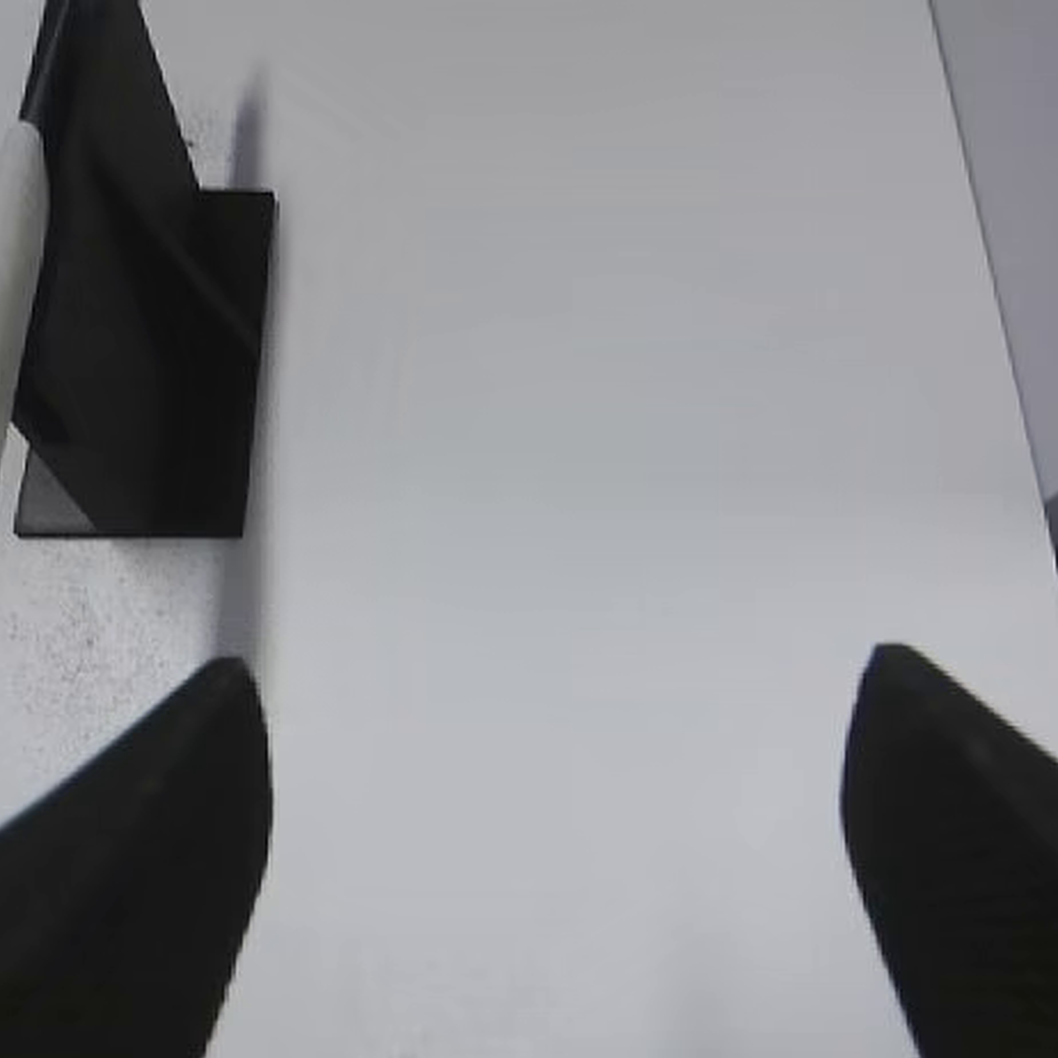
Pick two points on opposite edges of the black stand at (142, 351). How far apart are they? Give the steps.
Real size: about 17.0 cm
Endpoints: (137, 533), (152, 48)
Size in pixels = sqrt((152 - 137)^2 + (533 - 48)^2) = 485 px
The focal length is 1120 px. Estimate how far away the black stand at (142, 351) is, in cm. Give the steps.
Distance from the camera = focal length * real size / size in pixels = 1120 * 17.0 / 485 = 39.3 cm
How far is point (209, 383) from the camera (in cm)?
42.9
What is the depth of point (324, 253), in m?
0.464
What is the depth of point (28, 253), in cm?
29.3
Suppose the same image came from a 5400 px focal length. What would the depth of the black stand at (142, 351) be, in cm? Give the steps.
Distance from the camera = focal length * real size / size in pixels = 5400 * 17.0 / 485 = 189.3 cm
